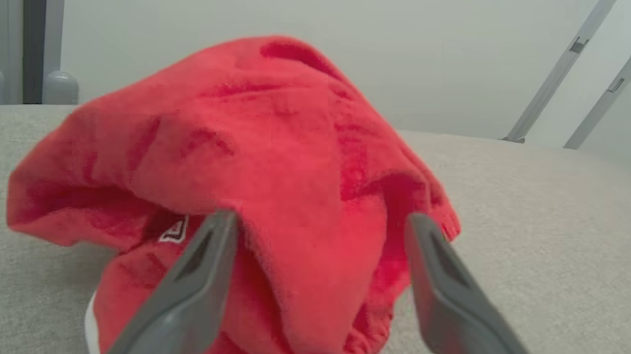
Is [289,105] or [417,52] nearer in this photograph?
[289,105]

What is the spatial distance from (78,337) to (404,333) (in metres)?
0.142

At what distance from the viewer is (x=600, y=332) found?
9.98 inches

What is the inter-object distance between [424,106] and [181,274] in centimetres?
89.8

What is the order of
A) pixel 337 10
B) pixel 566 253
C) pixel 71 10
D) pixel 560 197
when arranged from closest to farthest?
pixel 566 253 → pixel 560 197 → pixel 71 10 → pixel 337 10

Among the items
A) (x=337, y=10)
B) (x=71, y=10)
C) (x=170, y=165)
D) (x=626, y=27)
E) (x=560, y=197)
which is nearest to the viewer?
(x=170, y=165)

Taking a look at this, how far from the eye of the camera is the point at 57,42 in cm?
53.4

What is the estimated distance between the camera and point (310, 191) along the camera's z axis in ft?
0.422

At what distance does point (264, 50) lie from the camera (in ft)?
0.528

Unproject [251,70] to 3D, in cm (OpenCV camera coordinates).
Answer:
(-2.2, -3.6, 15.0)

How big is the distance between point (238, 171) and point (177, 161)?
0.021 metres

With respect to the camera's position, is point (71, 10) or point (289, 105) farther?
point (71, 10)

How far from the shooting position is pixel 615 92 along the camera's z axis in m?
1.026

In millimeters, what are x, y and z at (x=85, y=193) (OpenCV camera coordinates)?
(-83, 6, 157)

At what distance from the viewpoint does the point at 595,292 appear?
28.9cm

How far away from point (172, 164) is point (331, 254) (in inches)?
2.11

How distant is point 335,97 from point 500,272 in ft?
0.620

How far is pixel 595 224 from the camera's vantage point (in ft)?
1.272

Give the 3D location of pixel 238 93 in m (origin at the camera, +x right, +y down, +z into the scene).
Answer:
(-0.025, -0.027, 0.143)

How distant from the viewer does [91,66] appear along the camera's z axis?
0.571 m

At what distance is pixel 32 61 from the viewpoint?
53.5cm

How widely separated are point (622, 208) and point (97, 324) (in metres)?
0.504
